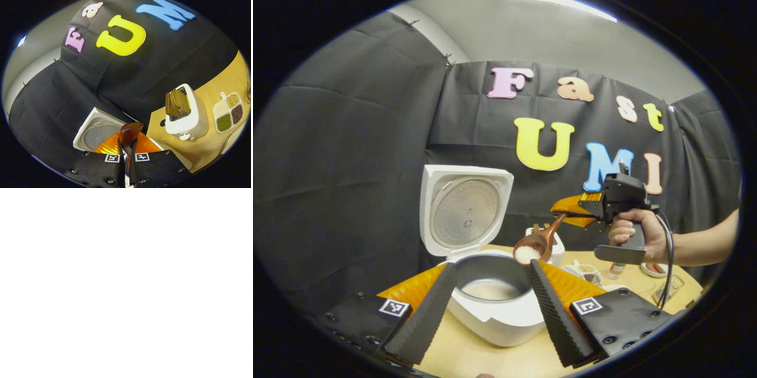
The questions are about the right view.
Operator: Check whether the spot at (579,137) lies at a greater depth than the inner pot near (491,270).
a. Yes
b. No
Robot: a
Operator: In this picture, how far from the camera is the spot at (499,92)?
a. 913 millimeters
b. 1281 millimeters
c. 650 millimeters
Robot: a
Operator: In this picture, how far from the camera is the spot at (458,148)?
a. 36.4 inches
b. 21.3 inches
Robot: a
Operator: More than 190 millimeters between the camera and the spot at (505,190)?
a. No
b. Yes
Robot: b
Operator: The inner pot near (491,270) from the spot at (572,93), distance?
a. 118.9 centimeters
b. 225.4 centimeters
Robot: a
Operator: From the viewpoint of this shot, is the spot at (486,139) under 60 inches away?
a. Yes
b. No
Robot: a
